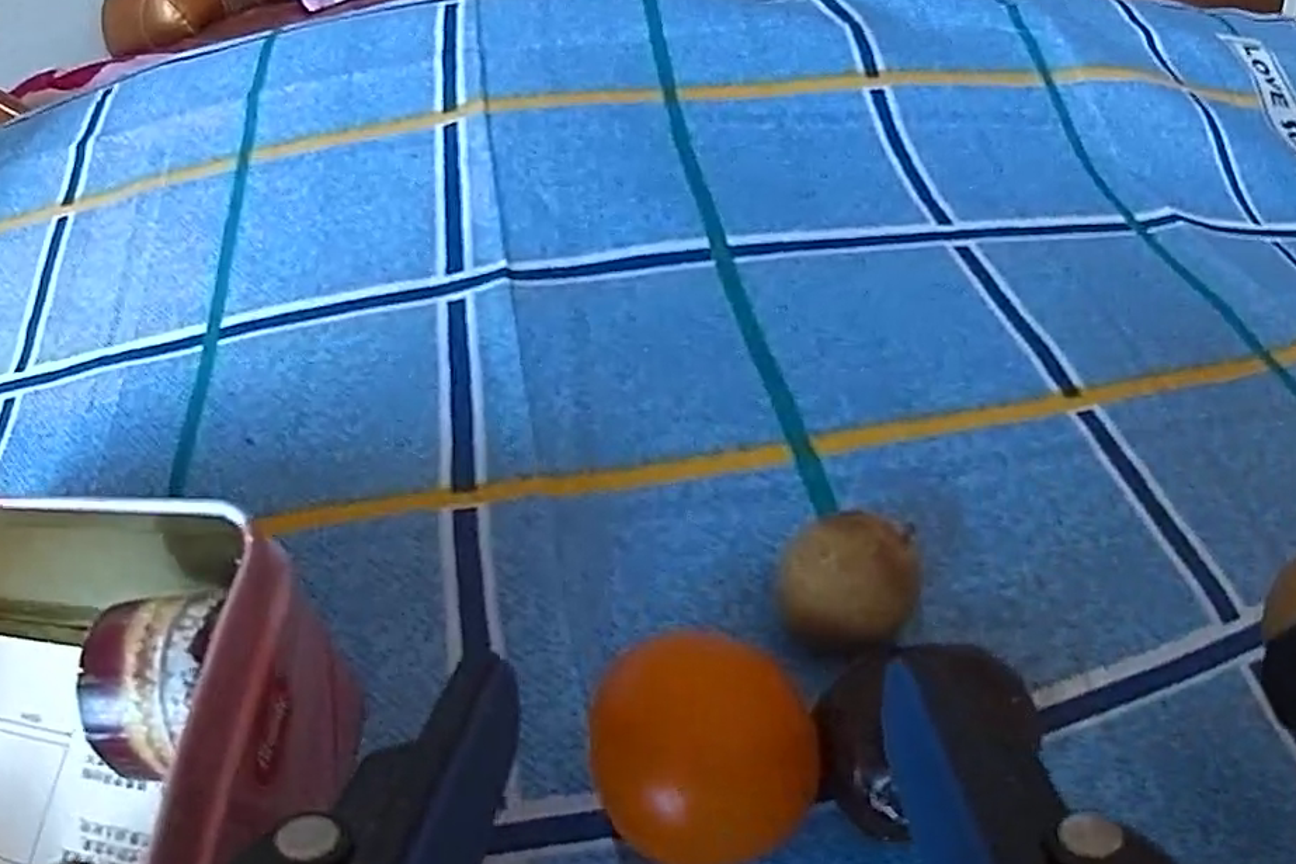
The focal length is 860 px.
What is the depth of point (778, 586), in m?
0.15
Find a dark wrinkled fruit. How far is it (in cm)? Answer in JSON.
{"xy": [850, 732], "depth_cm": 12.7}
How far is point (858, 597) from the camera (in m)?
0.15
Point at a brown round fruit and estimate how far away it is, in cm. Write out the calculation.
Pixel: (850, 573)
Endpoints: (775, 580), (920, 580)
Apparent span = 920 − 775 = 145 px
Real span ≈ 2.6 cm
Depth = focal length × real span ÷ apparent span = 860 × 2.6 ÷ 145 = 15.4 cm
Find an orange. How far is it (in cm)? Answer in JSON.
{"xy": [702, 738], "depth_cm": 11.8}
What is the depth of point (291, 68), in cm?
27.8
